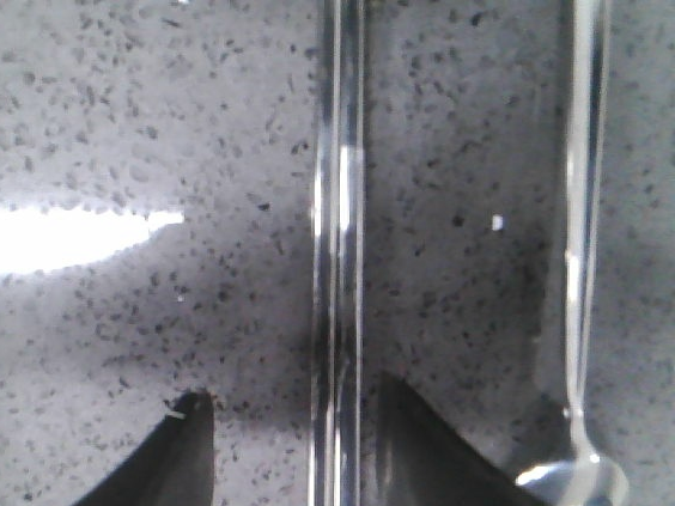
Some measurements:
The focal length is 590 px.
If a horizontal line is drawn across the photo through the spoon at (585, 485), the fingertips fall above it.
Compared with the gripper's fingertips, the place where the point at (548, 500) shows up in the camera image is lower.
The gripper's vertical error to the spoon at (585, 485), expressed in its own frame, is 0.033 metres down.
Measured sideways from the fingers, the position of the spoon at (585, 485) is 0.072 metres right.
